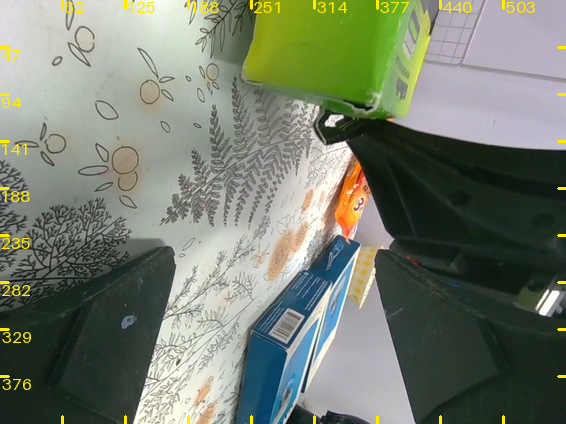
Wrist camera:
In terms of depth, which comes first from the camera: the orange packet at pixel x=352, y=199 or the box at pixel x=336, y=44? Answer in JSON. {"result": "box"}
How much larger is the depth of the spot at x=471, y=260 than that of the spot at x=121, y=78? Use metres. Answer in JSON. {"result_m": 0.072}
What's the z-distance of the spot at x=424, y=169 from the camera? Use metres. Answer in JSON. {"result_m": 0.172}
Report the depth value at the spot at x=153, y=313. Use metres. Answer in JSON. {"result_m": 0.129}
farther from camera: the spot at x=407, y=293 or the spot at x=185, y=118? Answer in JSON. {"result": "spot at x=185, y=118"}
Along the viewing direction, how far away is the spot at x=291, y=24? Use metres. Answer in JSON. {"result_m": 0.117}
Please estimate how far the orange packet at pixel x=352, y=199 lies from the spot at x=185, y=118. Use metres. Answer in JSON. {"result_m": 0.290}
